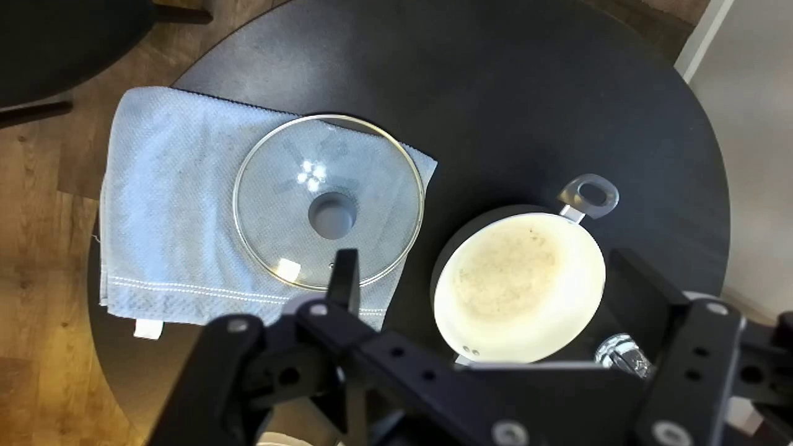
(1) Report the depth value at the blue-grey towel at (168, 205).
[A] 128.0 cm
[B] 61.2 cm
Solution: B
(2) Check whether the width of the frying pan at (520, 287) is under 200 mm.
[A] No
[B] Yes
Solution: A
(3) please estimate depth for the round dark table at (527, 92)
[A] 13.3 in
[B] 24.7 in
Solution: B
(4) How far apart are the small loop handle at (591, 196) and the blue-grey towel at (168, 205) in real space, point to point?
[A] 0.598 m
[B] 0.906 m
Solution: A
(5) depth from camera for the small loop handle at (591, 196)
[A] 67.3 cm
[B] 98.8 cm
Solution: A
